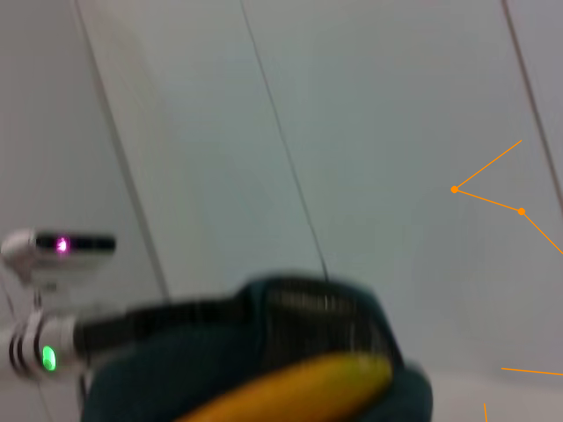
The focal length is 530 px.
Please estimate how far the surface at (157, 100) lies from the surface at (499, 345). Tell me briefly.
approx 76.0 centimeters

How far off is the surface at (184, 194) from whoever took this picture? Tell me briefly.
Roughly 106.3 centimeters.

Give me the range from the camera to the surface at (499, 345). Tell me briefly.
The depth is 53.9 centimeters.

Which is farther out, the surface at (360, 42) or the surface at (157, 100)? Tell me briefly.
The surface at (157, 100), by depth.

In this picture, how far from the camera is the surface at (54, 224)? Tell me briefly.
Close to 125.1 centimeters.

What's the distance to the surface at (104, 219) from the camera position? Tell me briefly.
Estimated at 129.1 centimeters.

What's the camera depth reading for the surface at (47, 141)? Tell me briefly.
124.7 centimeters or so.

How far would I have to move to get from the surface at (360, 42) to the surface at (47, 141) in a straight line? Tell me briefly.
93.7 centimeters or so.

